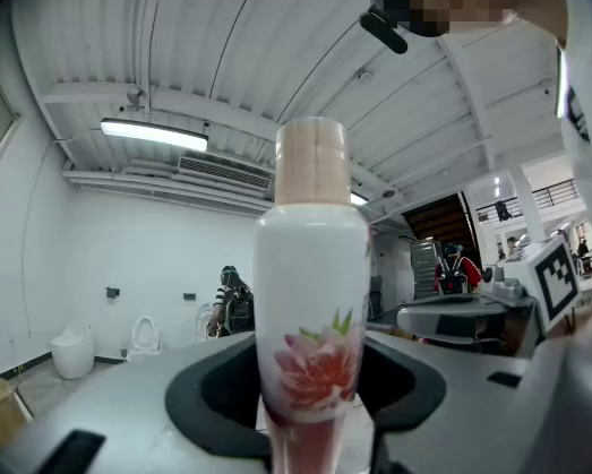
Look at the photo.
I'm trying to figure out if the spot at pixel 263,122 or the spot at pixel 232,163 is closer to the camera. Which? The spot at pixel 263,122.
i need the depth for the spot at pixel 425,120 149cm.
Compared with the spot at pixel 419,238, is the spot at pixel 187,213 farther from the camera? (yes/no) No.
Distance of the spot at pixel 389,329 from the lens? 306cm.
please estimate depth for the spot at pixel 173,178 214cm.
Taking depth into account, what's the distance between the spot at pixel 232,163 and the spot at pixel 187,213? 112cm.
